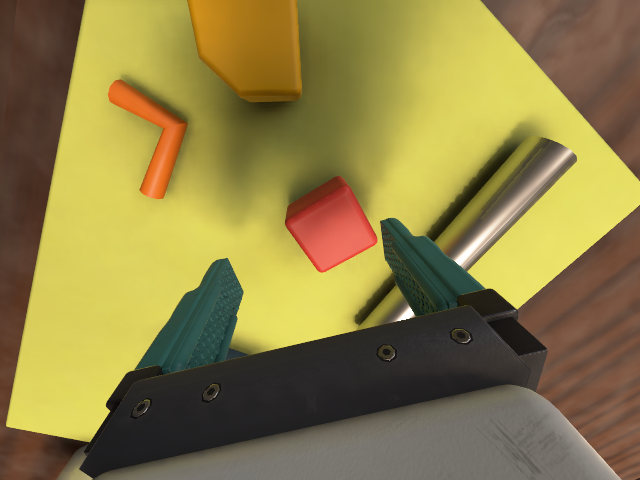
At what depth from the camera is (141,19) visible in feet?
0.47

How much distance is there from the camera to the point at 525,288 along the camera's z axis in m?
0.26

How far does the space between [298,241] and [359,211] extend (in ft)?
0.15

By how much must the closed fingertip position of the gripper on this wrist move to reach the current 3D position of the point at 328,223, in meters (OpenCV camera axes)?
(0.013, -0.023, 0.012)

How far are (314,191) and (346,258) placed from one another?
5.6 centimetres

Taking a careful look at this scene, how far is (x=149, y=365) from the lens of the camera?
0.08 m

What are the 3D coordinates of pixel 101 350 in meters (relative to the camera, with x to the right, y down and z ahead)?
(-0.228, 0.115, 0.251)

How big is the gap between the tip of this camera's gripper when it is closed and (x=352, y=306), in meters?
0.12

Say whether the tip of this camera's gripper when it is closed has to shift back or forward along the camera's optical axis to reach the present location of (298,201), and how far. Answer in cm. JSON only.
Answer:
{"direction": "forward", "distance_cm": 3.2}

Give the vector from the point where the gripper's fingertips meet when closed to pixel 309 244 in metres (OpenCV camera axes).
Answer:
(0.000, -0.008, 0.018)

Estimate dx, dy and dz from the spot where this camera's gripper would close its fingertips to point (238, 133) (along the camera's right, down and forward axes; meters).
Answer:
(-0.051, -0.088, 0.020)

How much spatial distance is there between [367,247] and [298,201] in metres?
0.06

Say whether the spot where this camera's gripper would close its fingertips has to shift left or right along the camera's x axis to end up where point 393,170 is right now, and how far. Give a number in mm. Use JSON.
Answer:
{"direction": "right", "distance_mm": 66}

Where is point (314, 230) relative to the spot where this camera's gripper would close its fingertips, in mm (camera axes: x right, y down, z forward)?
(3, -18, 13)

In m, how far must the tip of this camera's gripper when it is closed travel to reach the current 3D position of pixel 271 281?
0.09

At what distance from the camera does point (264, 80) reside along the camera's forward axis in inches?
5.00

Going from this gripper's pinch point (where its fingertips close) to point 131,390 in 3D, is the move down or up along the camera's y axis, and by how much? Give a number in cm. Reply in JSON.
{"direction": "down", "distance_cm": 2.9}

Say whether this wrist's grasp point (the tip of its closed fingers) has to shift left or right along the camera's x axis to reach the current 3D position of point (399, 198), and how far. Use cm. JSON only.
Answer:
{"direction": "right", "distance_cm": 7.4}

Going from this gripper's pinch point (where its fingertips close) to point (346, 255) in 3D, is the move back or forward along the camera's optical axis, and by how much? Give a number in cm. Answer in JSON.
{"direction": "forward", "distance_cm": 2.4}

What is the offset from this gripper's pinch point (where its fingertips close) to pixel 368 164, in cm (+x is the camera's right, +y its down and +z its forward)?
(4.5, -7.1, 3.6)
